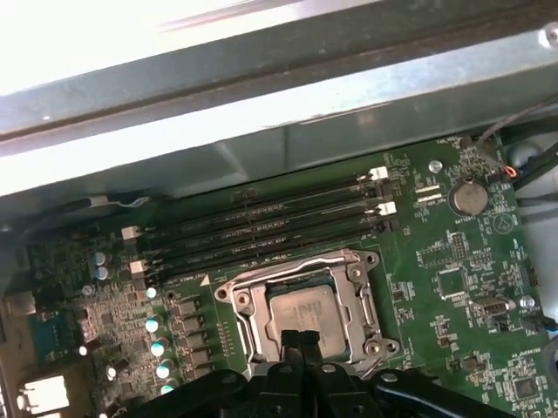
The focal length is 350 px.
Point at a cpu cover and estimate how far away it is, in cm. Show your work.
Pixel: (359, 300)
Opposite edges: (241, 337), (374, 307)
Size in the image = sqrt((374 - 241)^2 + (337 - 307)^2) = 136 px
Physical size ≈ 8.3 cm
Depth = focal length * physical size / size in the image = 350 * 8.3 / 136 = 21.4 cm
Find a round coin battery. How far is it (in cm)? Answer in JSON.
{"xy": [470, 197], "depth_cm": 20.6}
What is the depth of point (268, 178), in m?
0.209
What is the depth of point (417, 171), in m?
0.213
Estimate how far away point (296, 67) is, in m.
0.065
